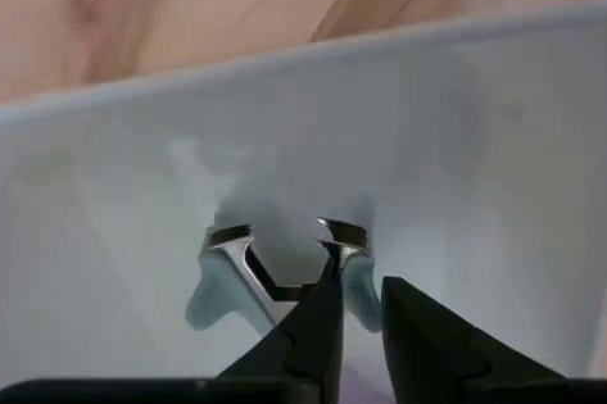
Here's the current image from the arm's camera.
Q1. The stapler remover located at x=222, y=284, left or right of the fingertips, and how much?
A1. Left 41 millimeters.

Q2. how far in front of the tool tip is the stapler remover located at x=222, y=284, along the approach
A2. 19 millimeters.

